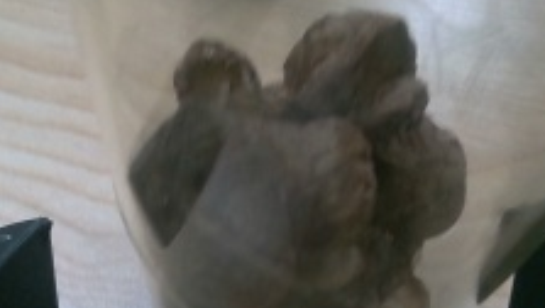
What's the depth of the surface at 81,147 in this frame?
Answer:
Looks like 0.147 m.
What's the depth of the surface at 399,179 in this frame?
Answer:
Looks like 0.078 m.
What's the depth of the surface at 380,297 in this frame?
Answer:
Looks like 0.091 m.
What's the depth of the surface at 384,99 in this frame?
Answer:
Looks like 0.072 m.
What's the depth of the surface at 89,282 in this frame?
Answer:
Looks like 0.121 m.
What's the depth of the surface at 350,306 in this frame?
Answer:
Looks like 0.090 m.
